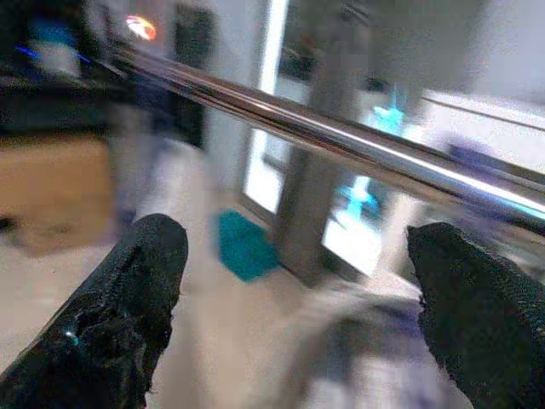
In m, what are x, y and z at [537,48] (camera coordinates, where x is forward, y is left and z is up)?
(0.818, -0.642, 0.376)

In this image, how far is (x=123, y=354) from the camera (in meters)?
0.063

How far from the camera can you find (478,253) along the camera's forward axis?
76 mm

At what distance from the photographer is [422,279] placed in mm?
92

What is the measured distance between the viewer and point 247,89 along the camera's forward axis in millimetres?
270

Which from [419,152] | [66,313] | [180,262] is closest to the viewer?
[66,313]

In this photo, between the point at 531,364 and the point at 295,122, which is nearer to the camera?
the point at 531,364

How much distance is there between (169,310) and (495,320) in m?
0.070

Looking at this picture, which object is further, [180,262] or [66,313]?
[180,262]

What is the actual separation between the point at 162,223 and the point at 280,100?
18.0cm

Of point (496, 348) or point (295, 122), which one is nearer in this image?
point (496, 348)

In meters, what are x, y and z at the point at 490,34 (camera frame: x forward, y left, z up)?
(0.894, -0.578, 0.451)

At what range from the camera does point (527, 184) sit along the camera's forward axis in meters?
0.155

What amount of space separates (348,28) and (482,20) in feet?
1.204

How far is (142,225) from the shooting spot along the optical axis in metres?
0.087

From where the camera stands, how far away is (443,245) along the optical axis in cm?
8.5

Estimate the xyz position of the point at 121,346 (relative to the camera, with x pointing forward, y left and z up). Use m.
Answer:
(0.062, 0.029, -0.027)

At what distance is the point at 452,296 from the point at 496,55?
3.443ft

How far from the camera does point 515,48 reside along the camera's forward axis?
84.8cm

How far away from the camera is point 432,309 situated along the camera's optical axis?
87mm

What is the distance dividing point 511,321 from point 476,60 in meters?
1.078

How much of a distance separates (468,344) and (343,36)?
110.9 cm

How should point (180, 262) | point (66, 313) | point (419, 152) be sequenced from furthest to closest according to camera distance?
point (419, 152) → point (180, 262) → point (66, 313)
